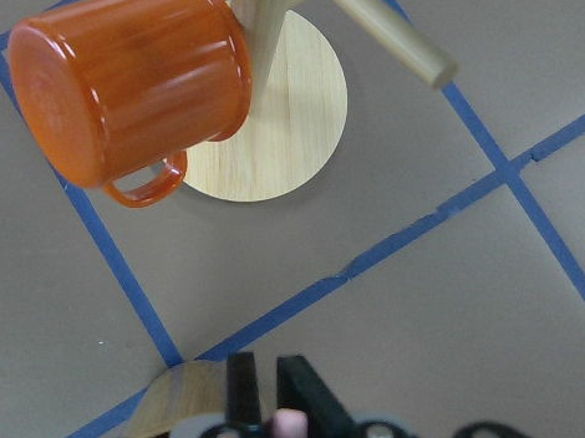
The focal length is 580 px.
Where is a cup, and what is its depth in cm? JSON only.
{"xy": [131, 75], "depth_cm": 20.0}
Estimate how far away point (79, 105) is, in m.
0.196
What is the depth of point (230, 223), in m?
0.361
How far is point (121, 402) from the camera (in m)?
0.347
